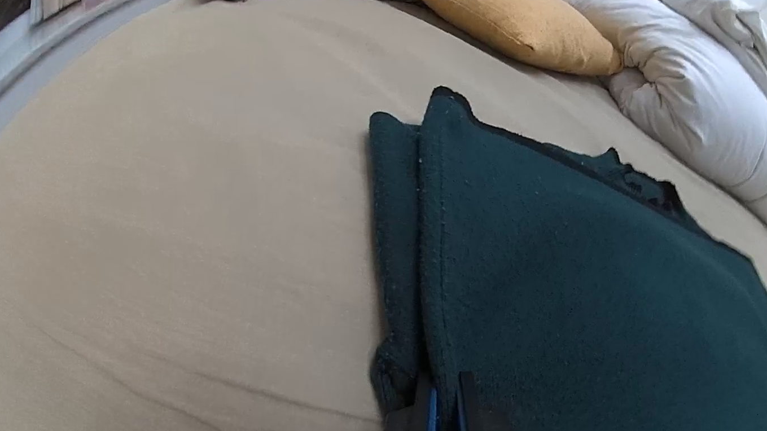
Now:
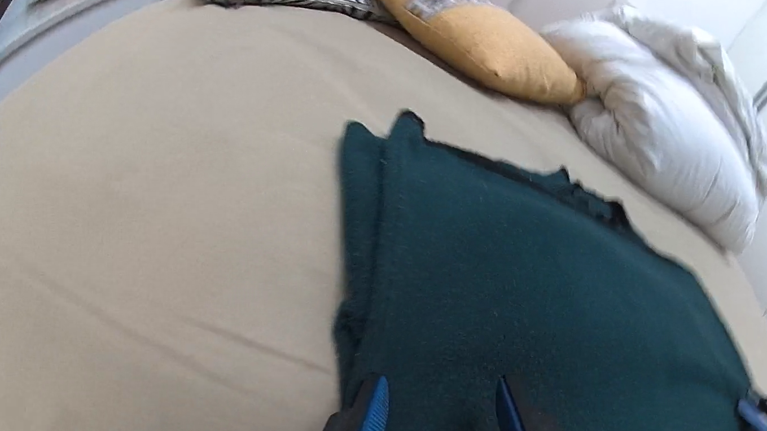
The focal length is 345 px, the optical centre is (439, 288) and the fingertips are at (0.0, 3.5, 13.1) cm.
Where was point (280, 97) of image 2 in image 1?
[295, 93]
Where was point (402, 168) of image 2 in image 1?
[444, 161]
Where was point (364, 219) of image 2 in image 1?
[402, 235]
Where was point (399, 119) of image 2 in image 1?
[435, 101]
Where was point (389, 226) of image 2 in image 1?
[433, 238]
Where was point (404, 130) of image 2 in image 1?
[444, 113]
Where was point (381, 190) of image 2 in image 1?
[418, 195]
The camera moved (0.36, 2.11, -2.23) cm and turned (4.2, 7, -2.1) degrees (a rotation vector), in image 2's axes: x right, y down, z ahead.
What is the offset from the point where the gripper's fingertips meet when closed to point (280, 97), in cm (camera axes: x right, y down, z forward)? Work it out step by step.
Match in image 1: (295, 93)
Lens distortion: too large to triangulate
Estimated depth ≈ 20.7 cm
Right of the camera ≈ -11.7 cm
Down from the camera ≈ -14.1 cm
From the fingertips = (right, down, depth) − fingertips = (-11.7, -14.1, 20.7) − (0.0, 3.5, 13.1) = (-11.7, -17.6, 7.6) cm
Would closing now pinch that exact spot? no
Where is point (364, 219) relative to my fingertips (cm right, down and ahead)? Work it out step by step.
Match in image 1: (402, 235)
Lens distortion: small
Corrected for the turn = (402, 235) rotated by (-4.2, -7, 2.1) degrees = (361, 258)
Disparity in y = 258 − 219 = 39 px
Pixels from centre = 258 − 288 = -30 px
Depth = (focal length × move down − pixels from centre × move ahead) ÷ disparity = (345 × 2.11 − (-30) × (-2.23)) ÷ 39 = (727.95 − 66.9) ÷ 39 = 661.05 ÷ 39 = 16.9 cm
Right of the camera ≈ -3.8 cm
Down from the camera ≈ -3.5 cm
From the fingertips = (right, down, depth) − fingertips = (-3.8, -3.5, 16.9) − (0.0, 3.5, 13.1) = (-3.8, -7.0, 3.8) cm
Would closing now pinch that exact spot? no
